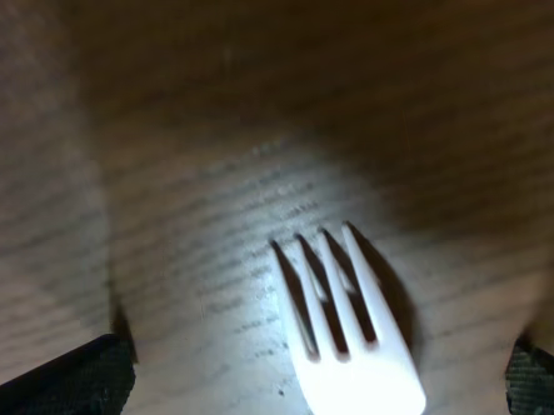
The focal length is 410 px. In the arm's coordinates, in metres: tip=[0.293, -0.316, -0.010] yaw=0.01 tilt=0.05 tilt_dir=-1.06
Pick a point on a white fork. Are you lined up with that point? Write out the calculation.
White fork: pixel (360, 385)
Where the gripper would land: (315, 372)
Error right in the picture ≈ 0.010 m
Error up in the picture ≈ 0.005 m, after correcting for the viewing angle (in raw pixels, the point is below the landing spot)
Picture right, in the arm's axes = (cos(yaw), sin(yaw)) = (cos(0.01), sin(0.01)) = (1.000, 0.010)
Picture up, in the arm's axes = (-sin(yaw), cos(yaw)) = (-0.010, 1.000)
Move = error right × picture right + error up × picture up = 0.010 × (1.000, 0.010) + 0.005 × (-0.010, 1.000) = (0.010, 0.005) m
Target = tip + move = (0.293, -0.316) + (0.010, 0.005) = (0.303, -0.311) m
Distance to move = √(0.010² + 0.005²) = 0.011 m
Lined up (within 0.02 m)? 0.011 < 0.02, so yes
